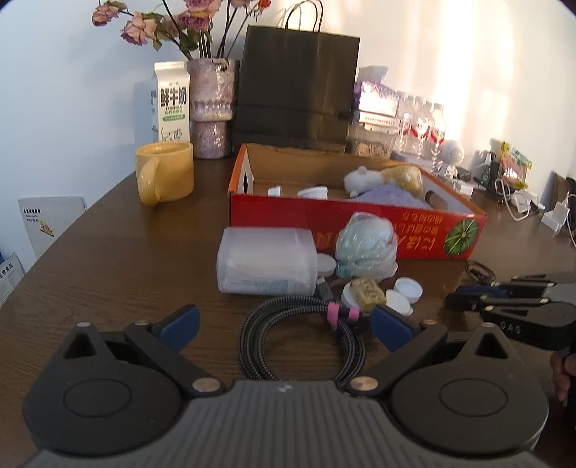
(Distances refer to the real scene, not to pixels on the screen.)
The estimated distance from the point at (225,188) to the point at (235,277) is 270 mm.
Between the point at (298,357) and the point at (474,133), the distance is 901 mm.
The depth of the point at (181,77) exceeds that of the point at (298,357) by 272 mm.
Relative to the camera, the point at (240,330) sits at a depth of 185 mm.
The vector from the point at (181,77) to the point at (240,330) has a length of 519 mm.
